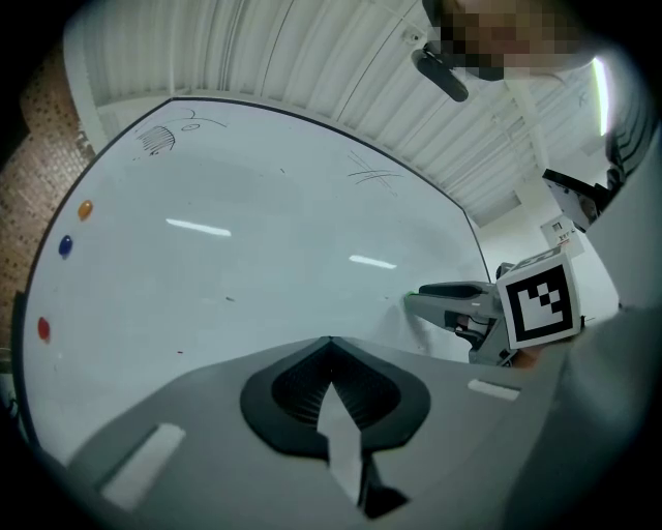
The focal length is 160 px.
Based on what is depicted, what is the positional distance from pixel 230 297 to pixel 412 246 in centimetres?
31.3

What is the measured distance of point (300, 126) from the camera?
31.8 centimetres

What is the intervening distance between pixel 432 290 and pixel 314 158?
0.319m

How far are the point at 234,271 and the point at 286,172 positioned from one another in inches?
7.24

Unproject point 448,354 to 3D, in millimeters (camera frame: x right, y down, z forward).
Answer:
(219, 171, 226)

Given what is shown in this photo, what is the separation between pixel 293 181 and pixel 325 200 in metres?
0.061

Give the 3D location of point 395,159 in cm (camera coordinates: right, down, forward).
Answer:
(22.4, -35.7, 46.2)

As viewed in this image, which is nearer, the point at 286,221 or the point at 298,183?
the point at 286,221

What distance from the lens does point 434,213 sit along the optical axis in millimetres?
417

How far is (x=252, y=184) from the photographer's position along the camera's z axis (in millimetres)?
201

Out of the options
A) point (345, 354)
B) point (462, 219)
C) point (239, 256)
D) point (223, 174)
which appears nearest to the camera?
point (345, 354)

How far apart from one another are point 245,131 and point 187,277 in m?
0.307

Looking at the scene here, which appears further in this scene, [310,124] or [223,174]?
[310,124]

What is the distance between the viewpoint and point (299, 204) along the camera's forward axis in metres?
0.220

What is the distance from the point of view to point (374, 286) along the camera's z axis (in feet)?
0.712

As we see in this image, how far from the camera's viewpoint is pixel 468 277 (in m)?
0.364

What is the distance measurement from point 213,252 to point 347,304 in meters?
0.168

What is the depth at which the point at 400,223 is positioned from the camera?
12.13 inches

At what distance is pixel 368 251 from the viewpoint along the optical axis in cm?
23.8

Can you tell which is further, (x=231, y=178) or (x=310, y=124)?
(x=310, y=124)

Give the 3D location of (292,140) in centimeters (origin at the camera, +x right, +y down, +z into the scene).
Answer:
(-8.3, -26.4, 28.1)

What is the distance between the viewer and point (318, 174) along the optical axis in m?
0.264

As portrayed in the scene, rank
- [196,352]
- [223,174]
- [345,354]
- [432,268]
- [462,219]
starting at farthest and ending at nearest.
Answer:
[462,219]
[432,268]
[223,174]
[196,352]
[345,354]
